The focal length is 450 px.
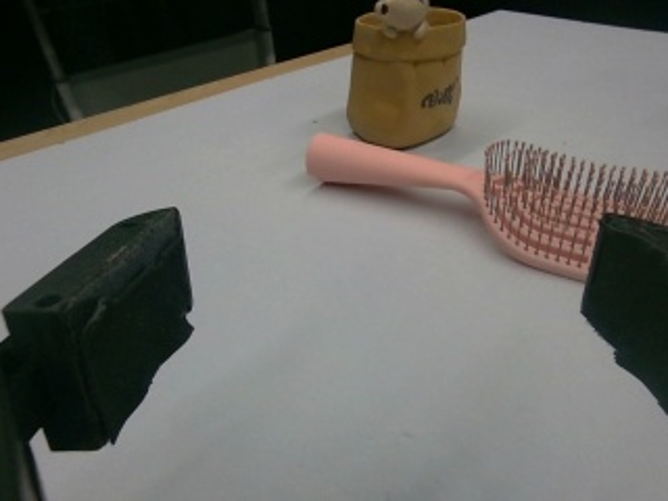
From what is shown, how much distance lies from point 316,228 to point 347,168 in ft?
0.149

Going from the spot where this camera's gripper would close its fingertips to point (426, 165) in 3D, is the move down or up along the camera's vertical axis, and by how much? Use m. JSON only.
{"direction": "up", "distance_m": 0.050}

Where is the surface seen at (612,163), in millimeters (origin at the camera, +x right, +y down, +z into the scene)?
(186, -58, 292)

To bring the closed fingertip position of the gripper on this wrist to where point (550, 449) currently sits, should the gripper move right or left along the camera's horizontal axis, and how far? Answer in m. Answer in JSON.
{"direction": "right", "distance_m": 0.056}

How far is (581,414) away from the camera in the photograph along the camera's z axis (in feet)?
0.507

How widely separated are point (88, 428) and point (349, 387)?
115 millimetres

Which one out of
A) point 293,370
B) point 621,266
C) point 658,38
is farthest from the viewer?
point 658,38

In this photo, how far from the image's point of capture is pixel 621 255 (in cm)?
8.2

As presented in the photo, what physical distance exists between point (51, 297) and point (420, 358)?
0.141 meters

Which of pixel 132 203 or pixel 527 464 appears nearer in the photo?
pixel 527 464

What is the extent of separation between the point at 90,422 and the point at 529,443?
135 mm

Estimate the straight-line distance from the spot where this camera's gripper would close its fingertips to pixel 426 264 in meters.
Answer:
0.117

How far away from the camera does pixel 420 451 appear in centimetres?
14.9

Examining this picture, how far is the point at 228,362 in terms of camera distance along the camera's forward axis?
184mm

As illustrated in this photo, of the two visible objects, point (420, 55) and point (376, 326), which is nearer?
point (376, 326)

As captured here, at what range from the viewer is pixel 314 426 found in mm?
159

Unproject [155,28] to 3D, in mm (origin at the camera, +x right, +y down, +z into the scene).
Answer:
(-624, -780, 1611)

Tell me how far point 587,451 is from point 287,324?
0.399 ft

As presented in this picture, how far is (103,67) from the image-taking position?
153.4 centimetres

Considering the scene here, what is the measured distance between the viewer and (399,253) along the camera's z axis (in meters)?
0.232

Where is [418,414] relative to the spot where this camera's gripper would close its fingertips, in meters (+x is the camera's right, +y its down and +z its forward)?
(0.015, 0.056, 0.049)

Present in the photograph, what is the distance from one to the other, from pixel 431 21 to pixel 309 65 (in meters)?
0.236

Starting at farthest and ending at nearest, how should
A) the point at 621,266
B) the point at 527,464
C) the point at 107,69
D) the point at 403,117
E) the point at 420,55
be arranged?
the point at 107,69, the point at 403,117, the point at 420,55, the point at 527,464, the point at 621,266

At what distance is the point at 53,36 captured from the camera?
140.9 centimetres

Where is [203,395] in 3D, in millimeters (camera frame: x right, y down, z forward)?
(-49, 55, 172)

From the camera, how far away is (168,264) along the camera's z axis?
0.085 m

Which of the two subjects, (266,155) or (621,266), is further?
(266,155)
